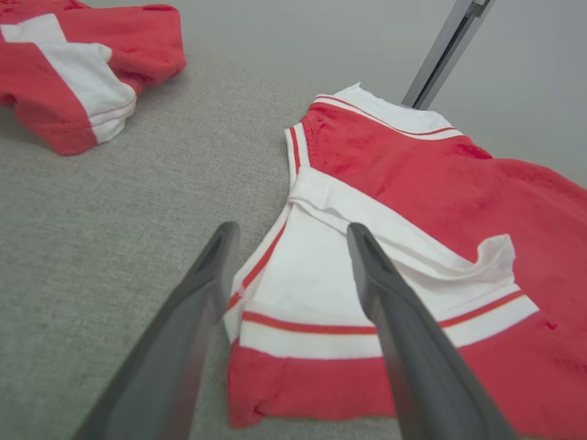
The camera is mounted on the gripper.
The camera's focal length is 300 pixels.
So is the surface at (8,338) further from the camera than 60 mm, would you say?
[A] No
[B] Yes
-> [B] Yes
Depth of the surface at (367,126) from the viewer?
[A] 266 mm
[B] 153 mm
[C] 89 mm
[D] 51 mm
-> [A] 266 mm
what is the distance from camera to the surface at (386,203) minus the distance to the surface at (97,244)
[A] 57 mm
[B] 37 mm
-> [A] 57 mm
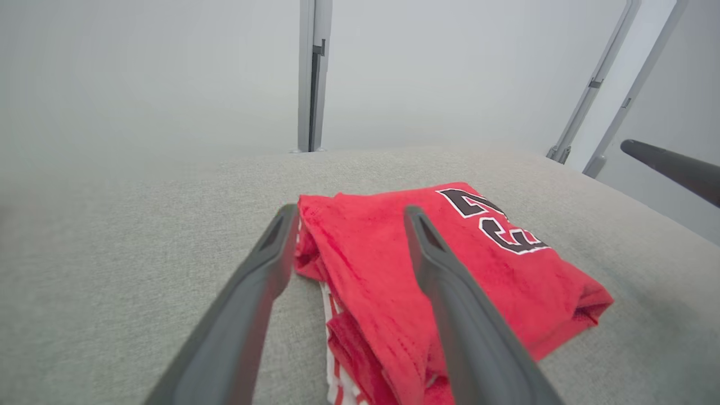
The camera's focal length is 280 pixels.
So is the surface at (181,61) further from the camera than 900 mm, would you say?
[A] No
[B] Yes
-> [A] No
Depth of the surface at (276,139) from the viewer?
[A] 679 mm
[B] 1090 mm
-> [A] 679 mm
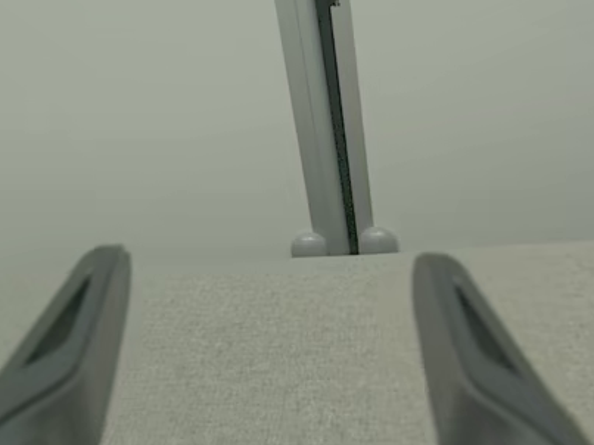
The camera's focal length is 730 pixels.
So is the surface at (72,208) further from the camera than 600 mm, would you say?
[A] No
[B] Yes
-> [B] Yes
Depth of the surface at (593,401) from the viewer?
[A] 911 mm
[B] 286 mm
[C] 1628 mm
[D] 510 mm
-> [B] 286 mm
